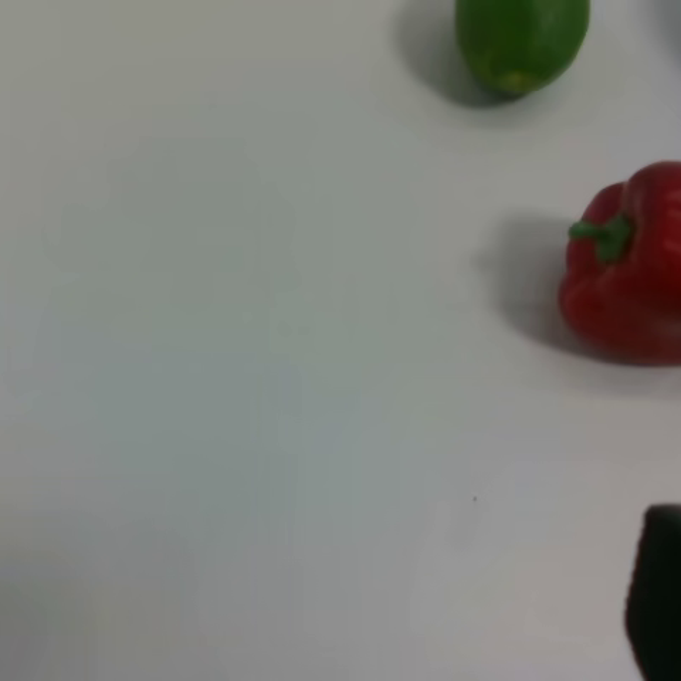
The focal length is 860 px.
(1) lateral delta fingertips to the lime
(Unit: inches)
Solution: right by 5.2
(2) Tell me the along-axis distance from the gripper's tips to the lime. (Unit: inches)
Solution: 13.8
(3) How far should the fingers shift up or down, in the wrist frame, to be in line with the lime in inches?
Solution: up by 1.8
